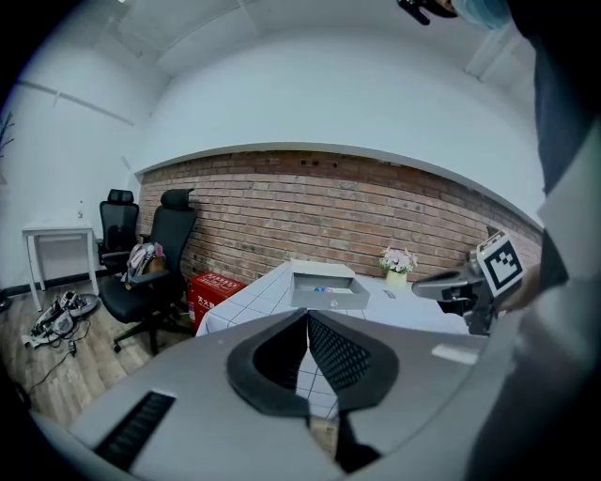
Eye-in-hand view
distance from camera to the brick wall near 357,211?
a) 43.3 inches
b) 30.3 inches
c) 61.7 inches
b
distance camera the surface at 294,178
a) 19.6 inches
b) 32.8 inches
b
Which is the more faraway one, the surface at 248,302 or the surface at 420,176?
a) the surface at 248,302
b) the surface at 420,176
b
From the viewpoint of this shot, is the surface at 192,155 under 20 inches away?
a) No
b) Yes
a
